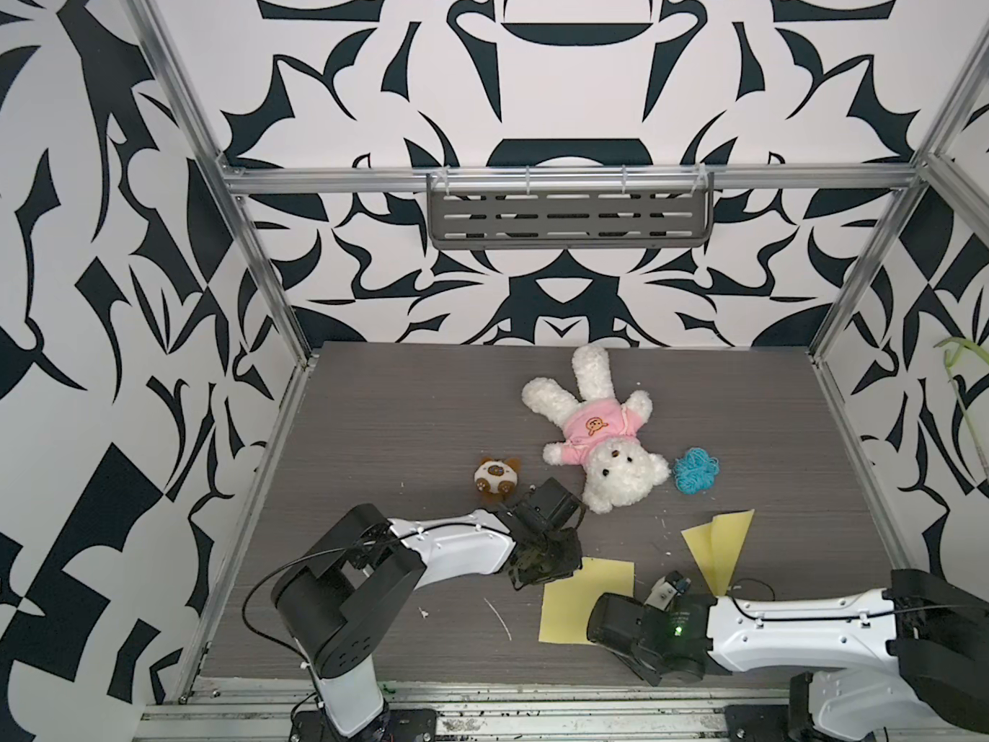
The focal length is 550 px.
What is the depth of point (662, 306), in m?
1.189
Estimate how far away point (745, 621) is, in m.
0.550
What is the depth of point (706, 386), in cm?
120.2
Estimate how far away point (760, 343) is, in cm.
127.5
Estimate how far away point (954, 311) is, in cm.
88.7
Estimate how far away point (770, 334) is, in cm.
124.8
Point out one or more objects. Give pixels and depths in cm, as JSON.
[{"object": "teal yarn bundle", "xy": [695, 473], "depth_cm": 100.0}, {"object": "grey perforated metal shelf", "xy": [522, 208], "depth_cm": 94.7}]
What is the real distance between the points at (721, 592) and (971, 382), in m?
0.505
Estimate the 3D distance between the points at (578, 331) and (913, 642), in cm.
87.1
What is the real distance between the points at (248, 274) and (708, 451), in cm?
94.6
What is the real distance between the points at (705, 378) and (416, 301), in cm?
65.4
